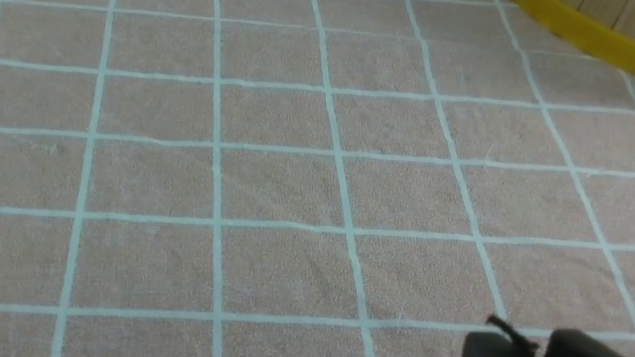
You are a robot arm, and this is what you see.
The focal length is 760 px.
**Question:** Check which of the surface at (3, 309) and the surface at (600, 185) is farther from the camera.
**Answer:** The surface at (600, 185).

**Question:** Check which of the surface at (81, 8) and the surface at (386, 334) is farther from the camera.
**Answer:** The surface at (81, 8).

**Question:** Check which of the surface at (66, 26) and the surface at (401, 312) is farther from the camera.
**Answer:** The surface at (66, 26).

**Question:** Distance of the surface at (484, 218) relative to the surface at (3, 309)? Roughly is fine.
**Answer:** ~172 mm.

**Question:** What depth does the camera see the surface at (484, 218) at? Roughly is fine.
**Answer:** ~292 mm.

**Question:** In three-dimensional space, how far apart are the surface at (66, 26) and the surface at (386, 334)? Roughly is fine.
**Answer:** ~192 mm.

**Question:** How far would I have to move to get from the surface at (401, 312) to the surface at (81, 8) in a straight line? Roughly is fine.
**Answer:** ~197 mm.

